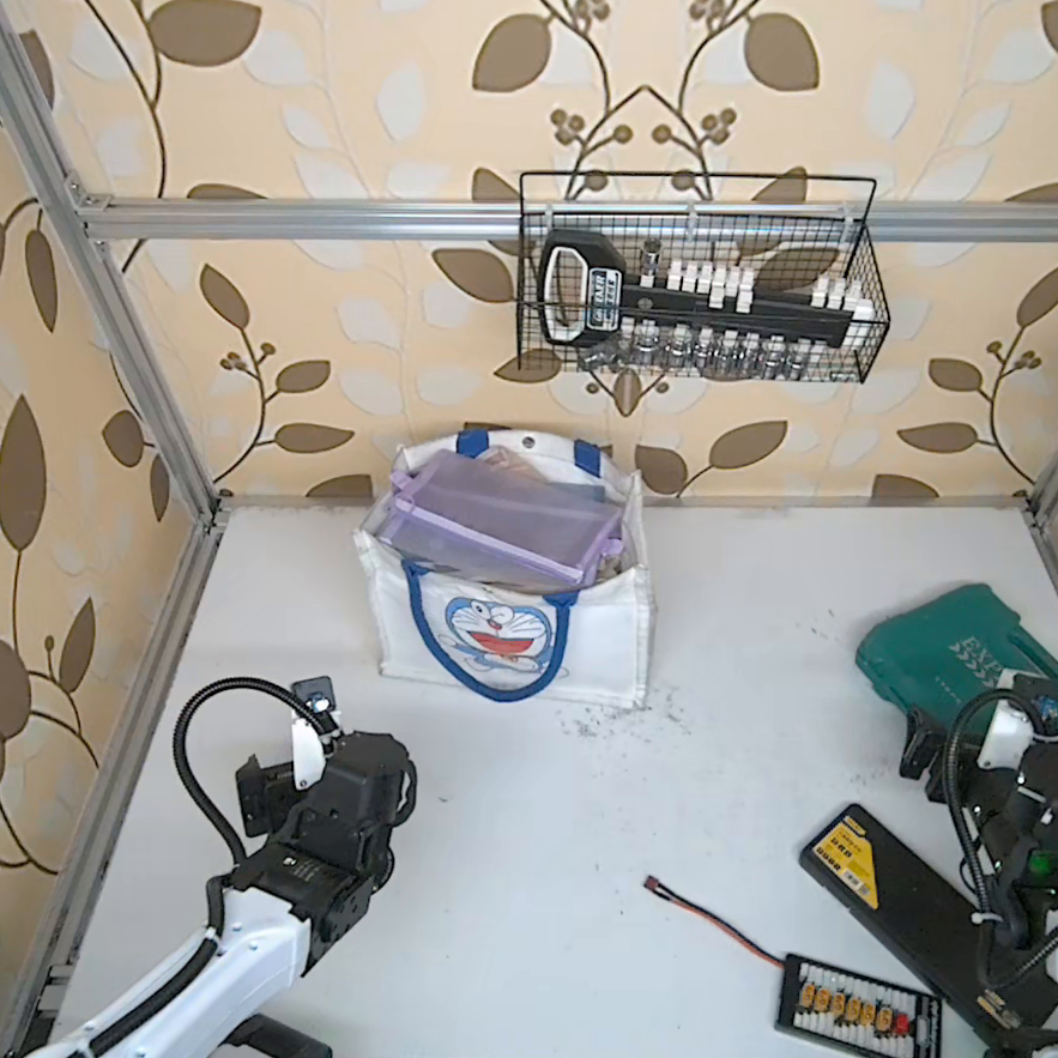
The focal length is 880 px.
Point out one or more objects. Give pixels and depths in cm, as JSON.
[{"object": "black charger board", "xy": [841, 1010], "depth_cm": 79.8}]
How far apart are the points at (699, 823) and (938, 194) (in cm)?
70.8
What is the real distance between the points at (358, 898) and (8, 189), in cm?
78.2
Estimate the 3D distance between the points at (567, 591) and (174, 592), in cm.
64.2
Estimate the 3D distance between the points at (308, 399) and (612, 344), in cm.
45.1
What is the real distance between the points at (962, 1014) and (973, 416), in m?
0.73
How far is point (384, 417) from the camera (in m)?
1.15
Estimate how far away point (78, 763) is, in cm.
100.3
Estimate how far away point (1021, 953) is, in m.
0.67
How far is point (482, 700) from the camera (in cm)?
96.3
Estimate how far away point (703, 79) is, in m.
0.85
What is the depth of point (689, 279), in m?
0.84
